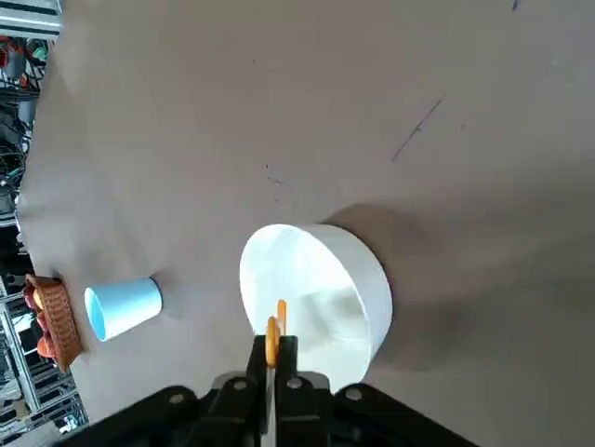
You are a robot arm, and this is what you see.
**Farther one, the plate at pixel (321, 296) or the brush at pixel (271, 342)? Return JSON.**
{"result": "plate"}

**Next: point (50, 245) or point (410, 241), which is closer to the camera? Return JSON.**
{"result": "point (410, 241)"}

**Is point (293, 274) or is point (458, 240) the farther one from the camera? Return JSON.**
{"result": "point (293, 274)"}

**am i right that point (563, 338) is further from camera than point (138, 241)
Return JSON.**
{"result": false}

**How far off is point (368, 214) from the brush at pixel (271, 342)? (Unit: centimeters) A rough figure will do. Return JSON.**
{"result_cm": 12}

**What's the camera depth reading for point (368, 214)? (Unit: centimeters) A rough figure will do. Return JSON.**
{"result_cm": 24}

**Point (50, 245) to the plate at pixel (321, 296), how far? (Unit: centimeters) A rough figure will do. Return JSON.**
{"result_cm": 105}

